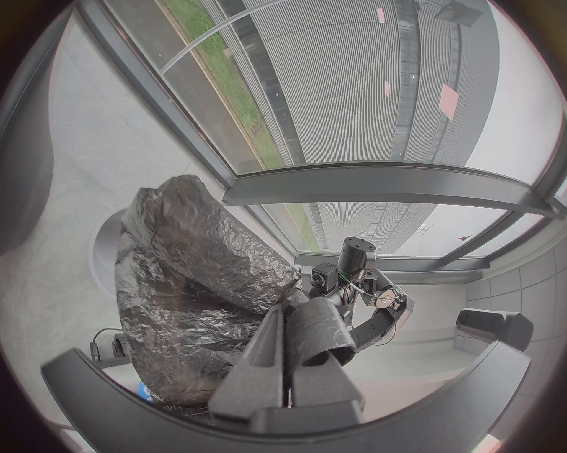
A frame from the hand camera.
more distant of the spot at pixel (x=357, y=112) / the spot at pixel (x=207, y=113): the spot at pixel (x=207, y=113)
the spot at pixel (x=415, y=275) z-depth: 143.8 cm
measured distance the spot at pixel (x=394, y=269) to the spot at pixel (x=207, y=113): 204.0 cm
the spot at pixel (x=373, y=135) distance from lens: 46.4 cm
the spot at pixel (x=394, y=269) distance to camera: 143.7 cm
